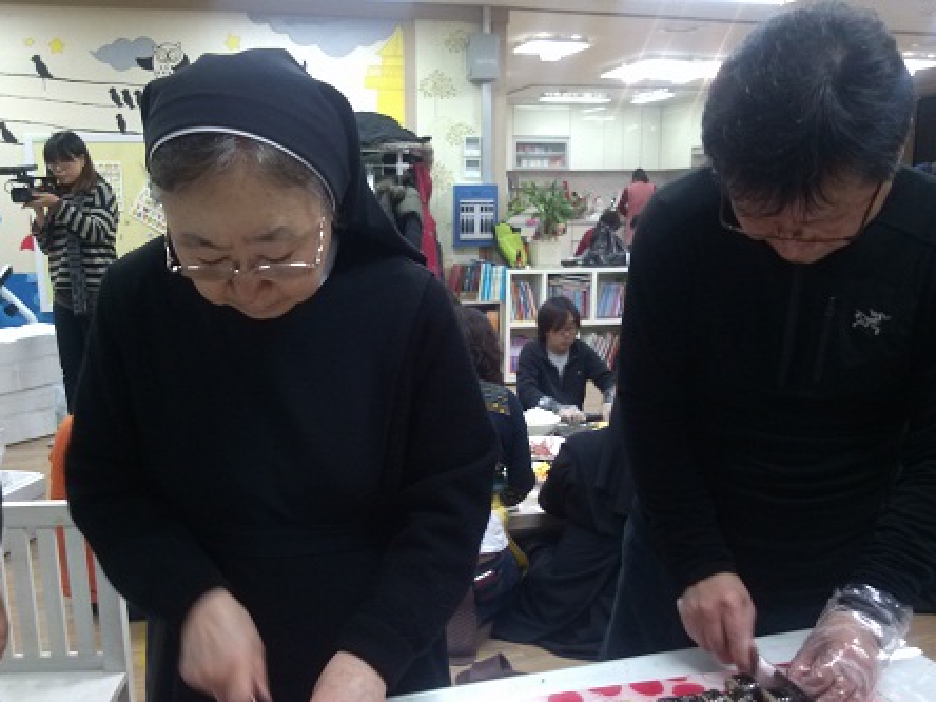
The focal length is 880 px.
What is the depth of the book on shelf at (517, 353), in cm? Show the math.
Edge pixels: (532, 336), (511, 375)
Real span ≈ 34.0 cm
Span in the image = √((532 − 511)² + (375 − 336)²) = 44 px
Depth = focal length × real span / span in the image = 880 × 34.0 / 44 = 680.0 cm
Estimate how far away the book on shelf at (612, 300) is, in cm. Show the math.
Edge pixels: (610, 282), (610, 318)
Real span ≈ 28.4 cm
Span in the image = 318 − 282 = 36 px
Depth = focal length × real span / span in the image = 880 × 28.4 / 36 = 694.2 cm
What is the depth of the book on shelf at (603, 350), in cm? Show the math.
Edge pixels: (582, 334), (614, 367)
Real span ≈ 35.5 cm
Span in the image = √((614 − 582)² + (367 − 334)²) = 46 px
Depth = focal length × real span / span in the image = 880 × 35.5 / 46 = 679.1 cm
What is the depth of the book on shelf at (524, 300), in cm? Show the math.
Edge pixels: (523, 279), (524, 321)
Real span ≈ 31.9 cm
Span in the image = √((524 − 523)² + (321 − 279)²) = 42 px
Depth = focal length × real span / span in the image = 880 × 31.9 / 42 = 668.4 cm
